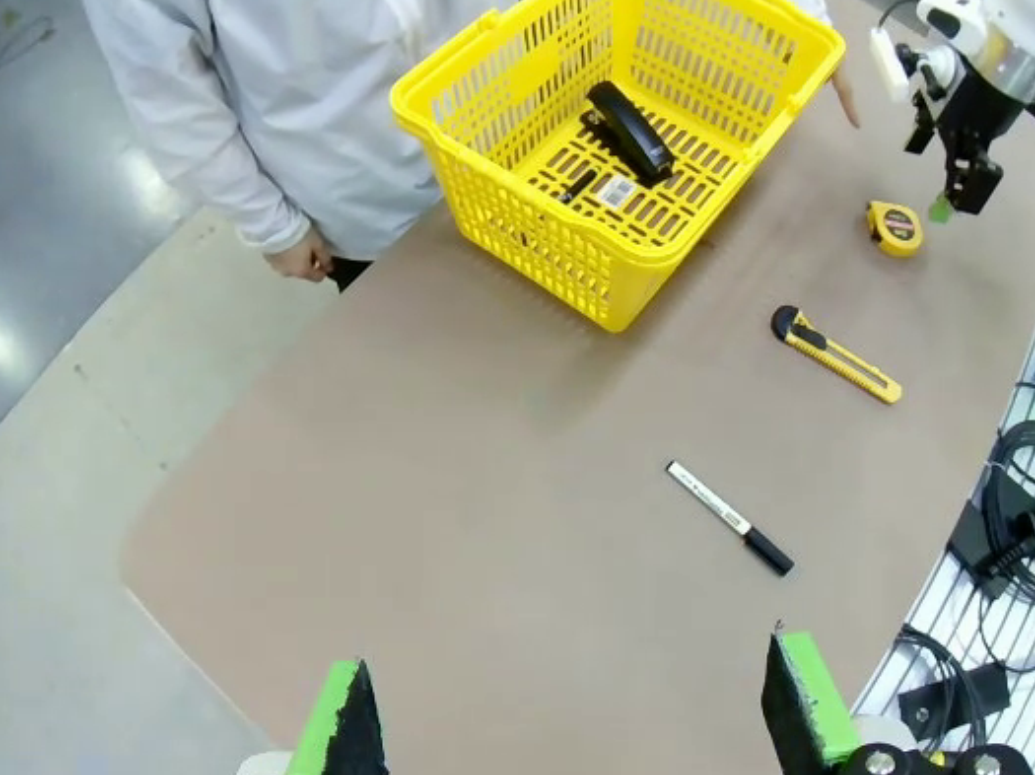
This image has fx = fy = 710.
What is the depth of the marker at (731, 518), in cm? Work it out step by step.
Physical span ≈ 13.9 cm
Endpoints: (670, 463), (790, 571)
Apparent span = √((790 - 670)² + (571 - 463)²) = 161 px
Depth = focal length × physical span / apparent span = 710 × 13.9 / 161 = 61.3 cm
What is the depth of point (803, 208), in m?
0.689
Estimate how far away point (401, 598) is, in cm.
56.9
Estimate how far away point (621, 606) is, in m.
0.567
